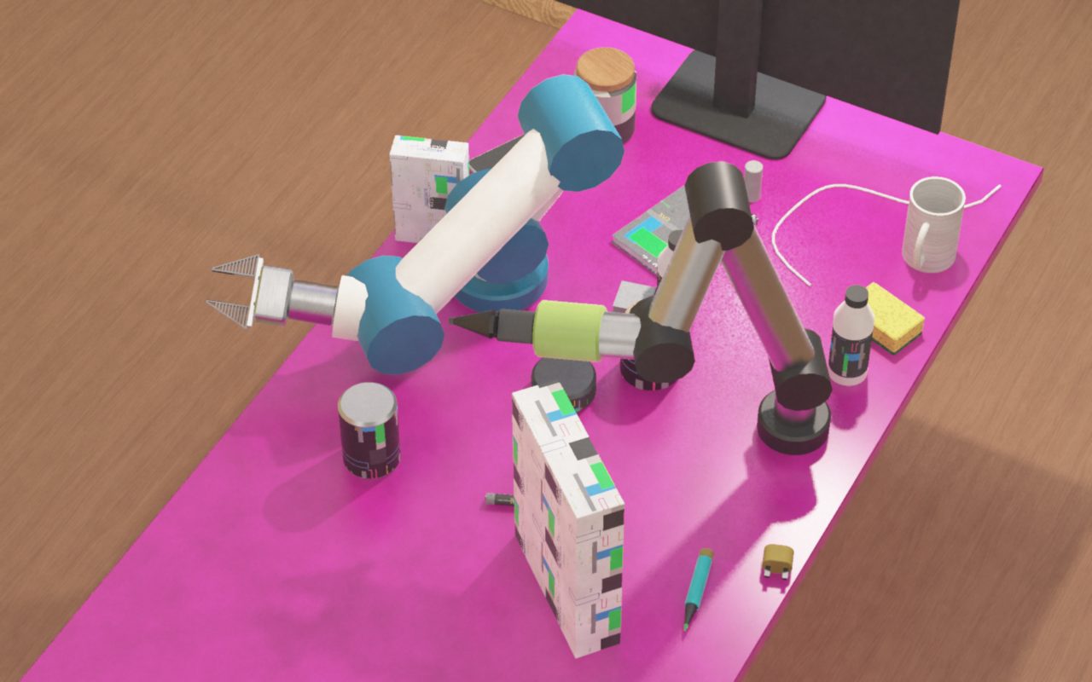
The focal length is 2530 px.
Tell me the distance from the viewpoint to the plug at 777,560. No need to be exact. 3.1 metres
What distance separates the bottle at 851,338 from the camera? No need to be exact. 3.3 metres
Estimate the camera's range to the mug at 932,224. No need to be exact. 3.4 metres
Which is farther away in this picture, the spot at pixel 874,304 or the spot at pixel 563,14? the spot at pixel 563,14
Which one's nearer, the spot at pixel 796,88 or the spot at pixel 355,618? the spot at pixel 355,618
